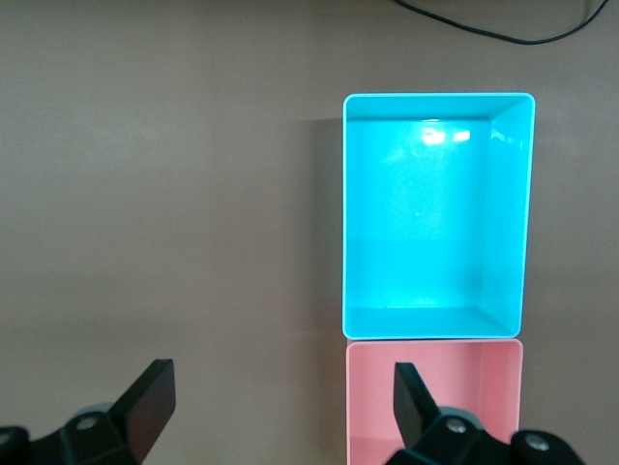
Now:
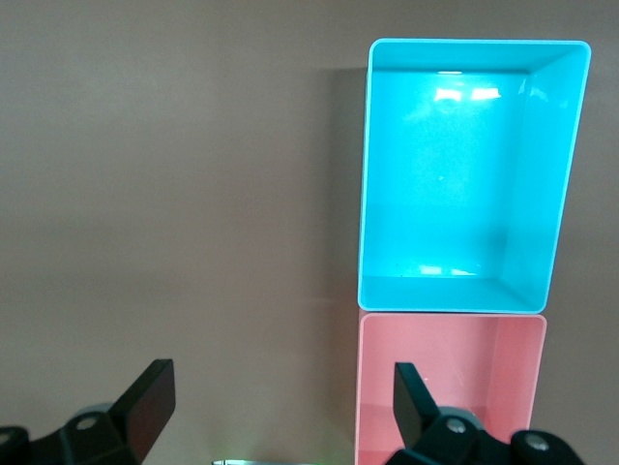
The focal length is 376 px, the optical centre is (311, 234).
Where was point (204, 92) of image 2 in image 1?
[199, 142]
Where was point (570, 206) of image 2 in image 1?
[537, 237]
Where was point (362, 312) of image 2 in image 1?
[347, 341]
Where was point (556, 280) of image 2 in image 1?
[532, 307]
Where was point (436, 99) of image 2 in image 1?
[408, 143]
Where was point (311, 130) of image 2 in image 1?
[297, 173]
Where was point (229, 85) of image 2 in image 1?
[221, 136]
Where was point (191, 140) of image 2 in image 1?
[186, 186]
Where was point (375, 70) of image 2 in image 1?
[350, 120]
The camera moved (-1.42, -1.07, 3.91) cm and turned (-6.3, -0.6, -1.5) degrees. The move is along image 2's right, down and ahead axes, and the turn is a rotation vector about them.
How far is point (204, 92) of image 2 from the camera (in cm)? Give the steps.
Same point in image 1: (199, 142)
Lens distortion: small
Without the rotation = (199, 142) rotated by (6.3, 0.6, 1.5) degrees = (203, 94)
Disparity in y = 94 - 92 = 2 px, too small to triangulate
Depth by eye ≈ 51.9 cm
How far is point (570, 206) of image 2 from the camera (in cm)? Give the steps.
Same point in image 1: (537, 237)
Lens distortion: small
Without the rotation = (537, 237) rotated by (6.3, 0.6, 1.5) degrees = (544, 201)
Disparity in x = 544 - 570 = -26 px
Pixels from centre = 544 - 311 = 233 px
Depth = (focal length * move right - pixels from centre * move ahead) / disparity = (376 * (-1.42) - 233 * 3.91) / (-26) = (-533.92 - 911.03) / (-26) = -1444.95 / (-26) = 55.6 cm
